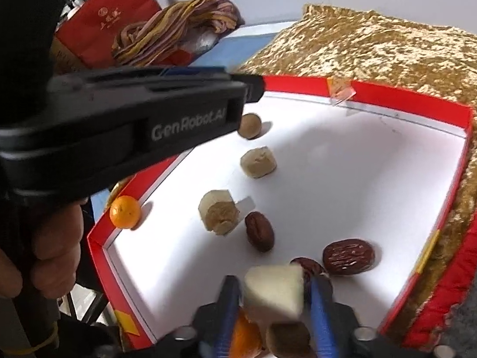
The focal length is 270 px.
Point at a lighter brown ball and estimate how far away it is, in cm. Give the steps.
Pixel: (250, 125)
Opposite edges: (246, 139), (255, 113)
Size in pixels = sqrt((255 - 246)**2 + (139 - 113)**2) = 28 px
True size ~ 2.6 cm
Depth = focal length * true size / size in pixels = 270 * 2.6 / 28 = 25.1 cm
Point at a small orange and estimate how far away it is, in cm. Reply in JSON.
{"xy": [124, 212], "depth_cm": 23.0}
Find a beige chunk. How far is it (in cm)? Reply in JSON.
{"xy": [219, 212], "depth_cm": 17.6}
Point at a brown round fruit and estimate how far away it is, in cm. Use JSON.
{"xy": [286, 338], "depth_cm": 11.2}
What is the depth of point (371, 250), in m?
0.132
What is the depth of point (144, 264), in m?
0.212
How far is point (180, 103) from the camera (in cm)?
6.4
